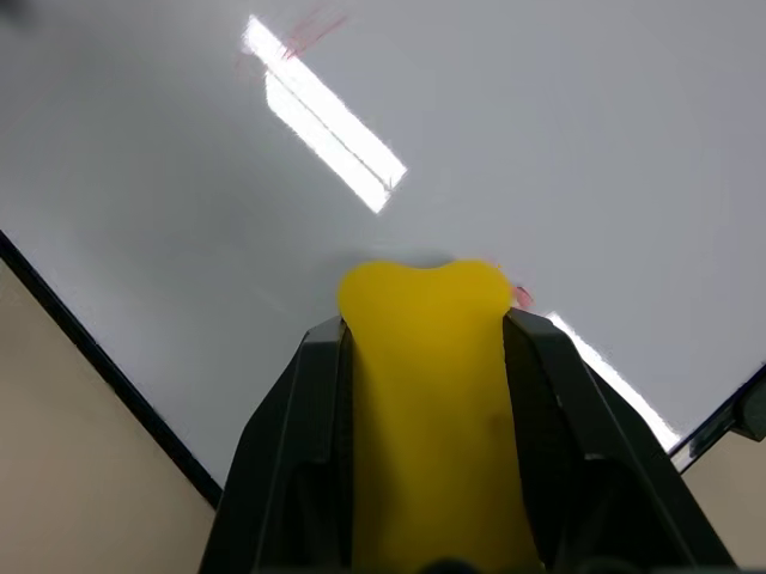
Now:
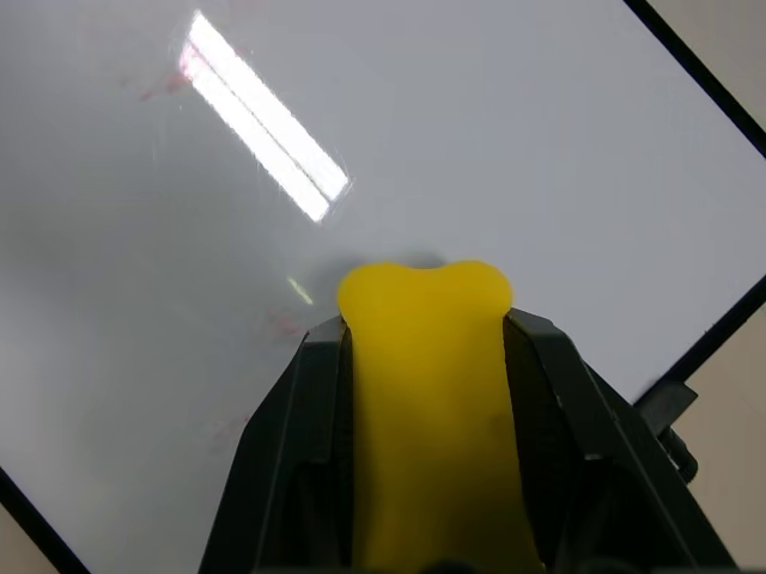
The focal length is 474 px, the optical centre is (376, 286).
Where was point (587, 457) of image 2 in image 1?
on the gripper
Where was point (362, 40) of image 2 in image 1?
out of view
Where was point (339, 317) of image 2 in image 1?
on the gripper
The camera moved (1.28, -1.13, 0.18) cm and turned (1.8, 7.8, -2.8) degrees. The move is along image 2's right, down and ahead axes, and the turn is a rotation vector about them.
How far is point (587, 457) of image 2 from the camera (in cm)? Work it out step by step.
Same point in image 1: it moves with the camera, so can't triangulate
Estimated depth ≈ 6.0 cm
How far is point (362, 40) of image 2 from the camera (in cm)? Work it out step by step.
Same point in image 1: out of view, so can't triangulate
Estimated depth ≈ 11.7 cm
